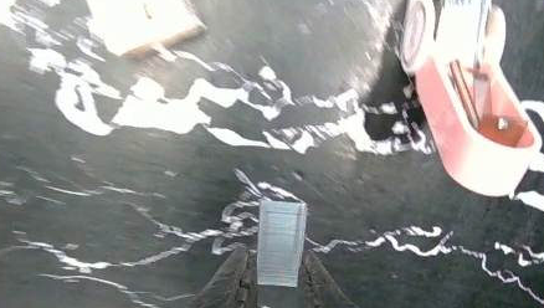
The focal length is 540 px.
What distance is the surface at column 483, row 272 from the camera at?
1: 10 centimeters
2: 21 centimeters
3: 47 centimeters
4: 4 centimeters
2
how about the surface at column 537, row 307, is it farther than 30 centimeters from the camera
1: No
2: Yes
1
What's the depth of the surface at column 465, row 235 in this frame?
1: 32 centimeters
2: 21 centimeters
2
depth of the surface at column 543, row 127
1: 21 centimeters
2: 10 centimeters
1
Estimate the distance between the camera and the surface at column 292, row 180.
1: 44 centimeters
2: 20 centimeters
2
